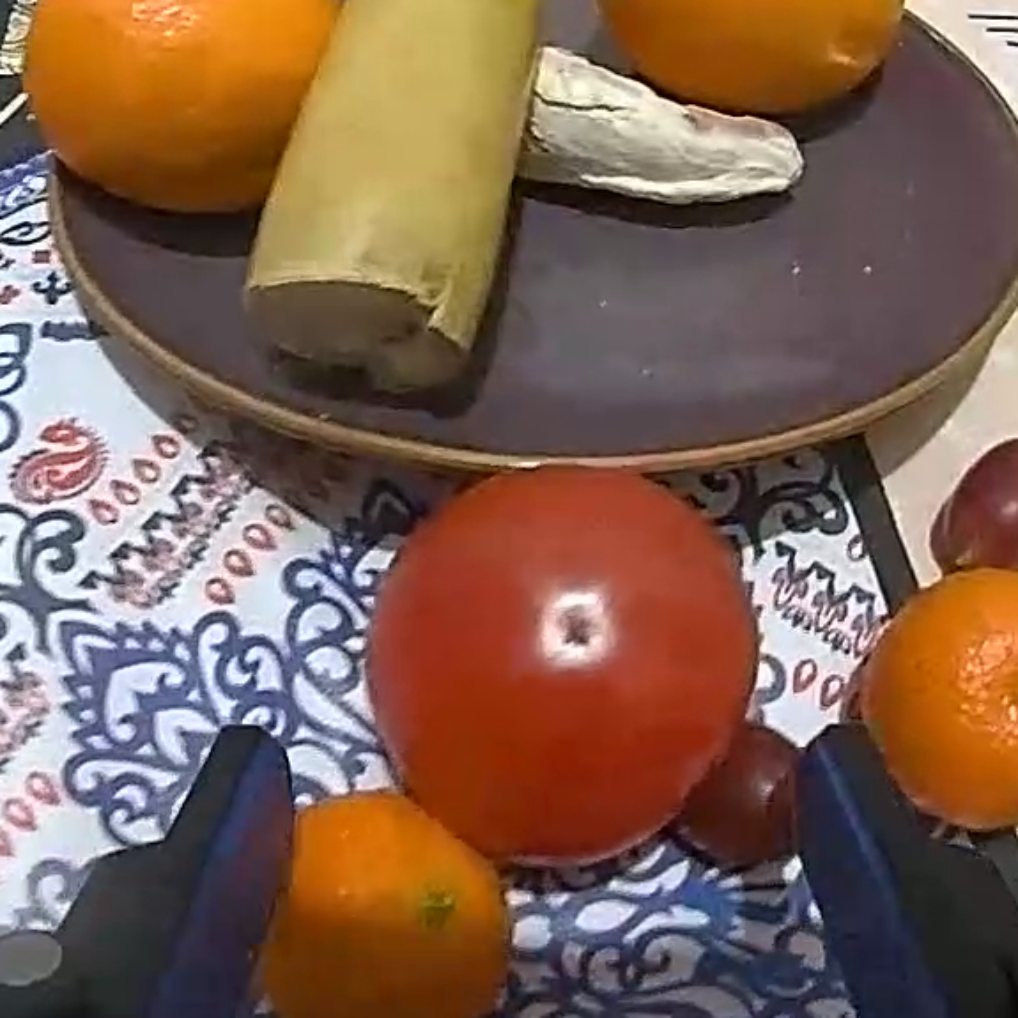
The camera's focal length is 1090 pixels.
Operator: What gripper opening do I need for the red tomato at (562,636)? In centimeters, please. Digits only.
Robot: 4.3
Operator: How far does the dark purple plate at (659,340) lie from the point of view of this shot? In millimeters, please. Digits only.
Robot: 183
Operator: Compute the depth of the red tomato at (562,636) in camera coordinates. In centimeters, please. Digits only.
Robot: 11.5
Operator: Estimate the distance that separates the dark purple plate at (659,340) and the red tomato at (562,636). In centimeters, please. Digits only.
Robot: 8.0
